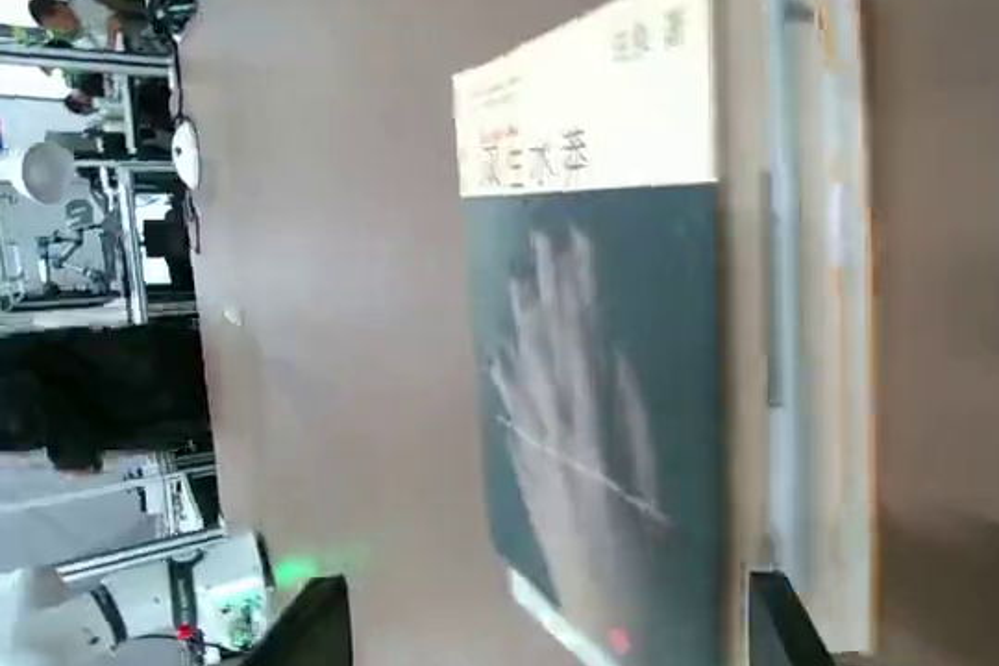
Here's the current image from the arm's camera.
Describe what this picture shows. A sideways view from a gripper shows a closed book with a pale hand on its dark cover lying on a brownish table, with metal frames, equipment and people in the background.
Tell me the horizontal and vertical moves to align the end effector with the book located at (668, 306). Right 2.8cm, up 5.6cm.
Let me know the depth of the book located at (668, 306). 19.1cm.
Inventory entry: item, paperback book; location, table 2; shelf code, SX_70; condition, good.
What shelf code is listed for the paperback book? SX_70
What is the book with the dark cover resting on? A brownish tabletop
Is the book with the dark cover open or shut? Shut
